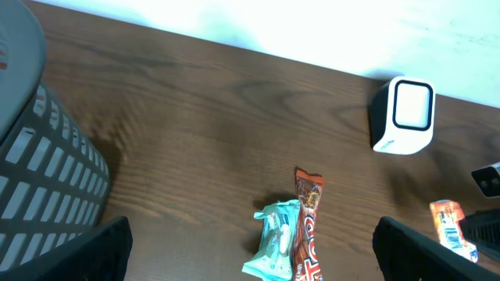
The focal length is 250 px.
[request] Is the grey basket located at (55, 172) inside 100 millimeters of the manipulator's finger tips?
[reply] no
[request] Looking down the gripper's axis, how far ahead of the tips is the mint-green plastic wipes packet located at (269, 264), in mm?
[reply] About 166 millimeters.
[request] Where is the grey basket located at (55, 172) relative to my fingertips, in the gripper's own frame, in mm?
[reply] Measured from the fingertips in the gripper's own frame, the grey basket located at (55, 172) lies 177 millimeters left, 53 millimeters down and 119 millimeters forward.
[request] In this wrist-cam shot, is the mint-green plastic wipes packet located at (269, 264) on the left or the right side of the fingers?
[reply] From what I can see, right.
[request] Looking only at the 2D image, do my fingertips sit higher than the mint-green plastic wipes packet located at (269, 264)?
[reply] Yes.
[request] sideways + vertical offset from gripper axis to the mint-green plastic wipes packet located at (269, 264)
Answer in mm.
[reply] The gripper should go 25 millimeters right and 234 millimeters down.
